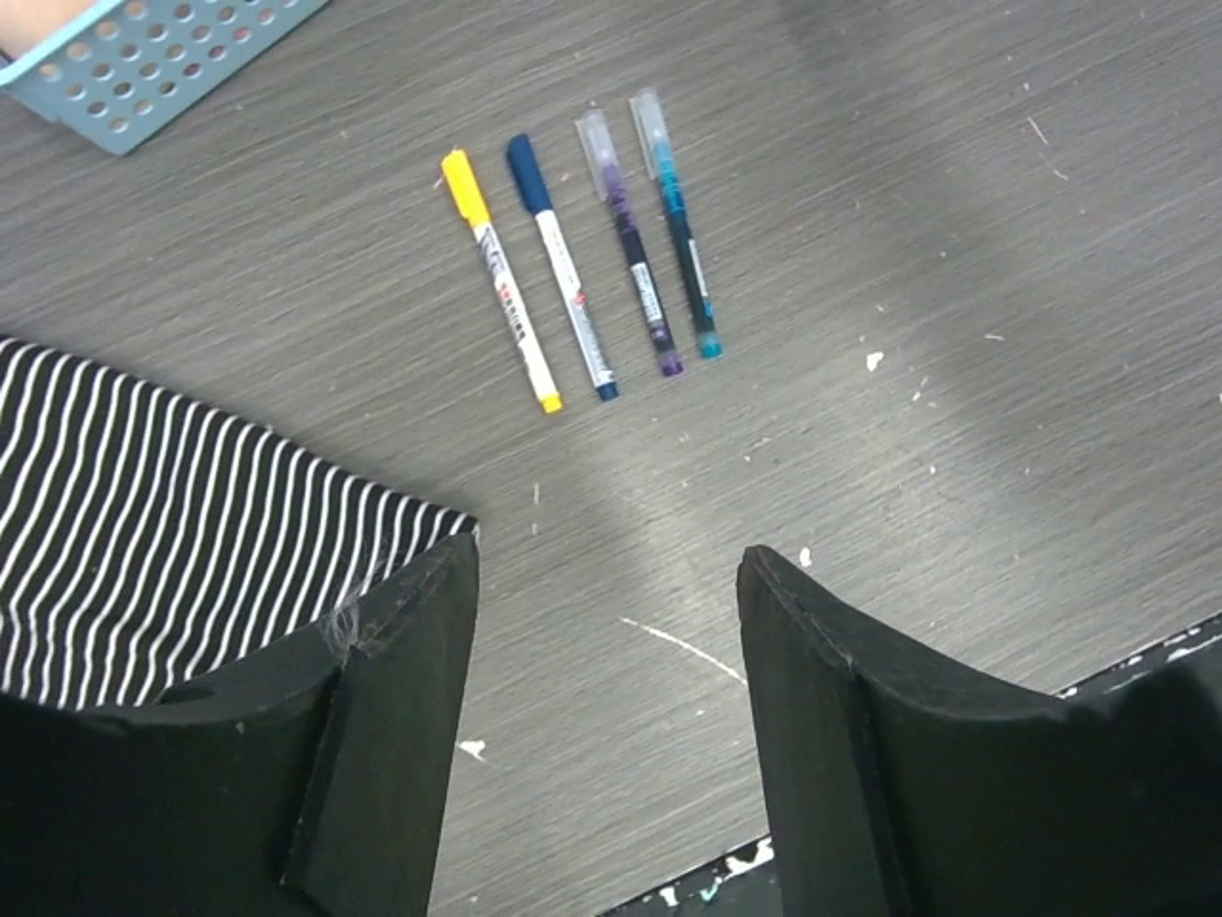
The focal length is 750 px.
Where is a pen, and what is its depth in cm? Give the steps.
Pixel: (455, 167)
Opposite edges: (451, 153), (551, 411)
Span in pixels = sqrt((551 - 451)**2 + (411 - 153)**2) = 277 px
Real span ~ 13.9 cm
Depth = focal length * real span / span in pixels = 750 * 13.9 / 277 = 37.6 cm
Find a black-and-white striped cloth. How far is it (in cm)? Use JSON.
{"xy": [176, 535], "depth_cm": 35.9}
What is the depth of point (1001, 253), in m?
0.387
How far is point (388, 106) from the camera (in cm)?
38.4
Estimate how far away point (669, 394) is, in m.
0.379
